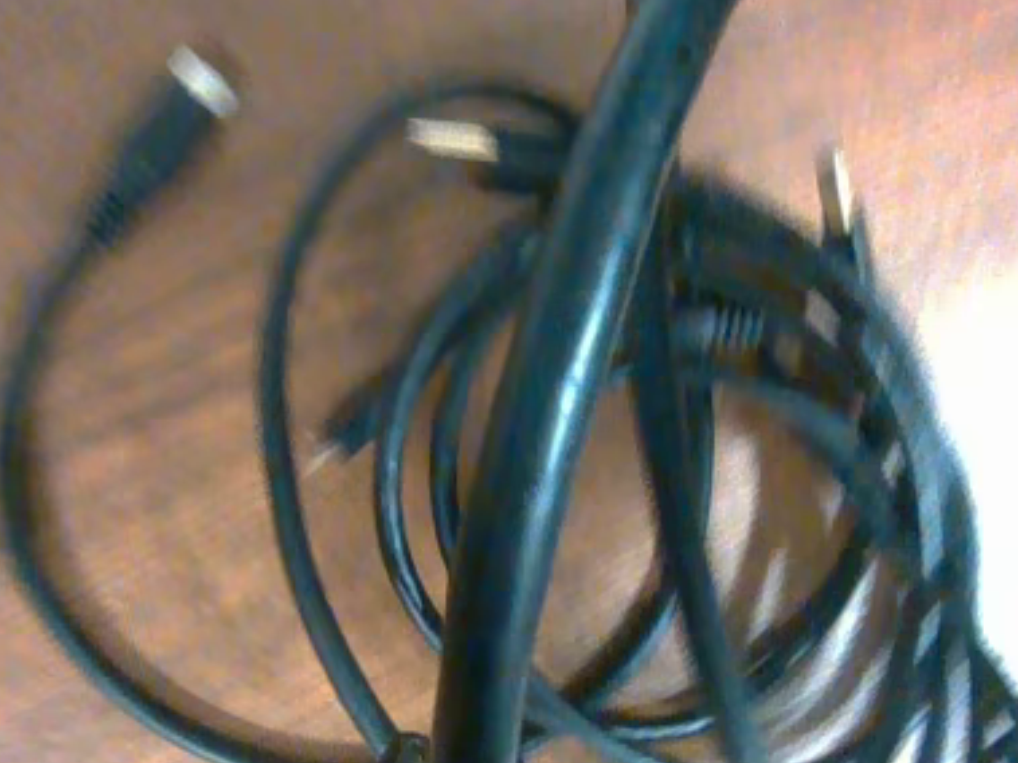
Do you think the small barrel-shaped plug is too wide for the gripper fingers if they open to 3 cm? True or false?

False.

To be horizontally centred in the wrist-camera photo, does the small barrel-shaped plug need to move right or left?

Right.

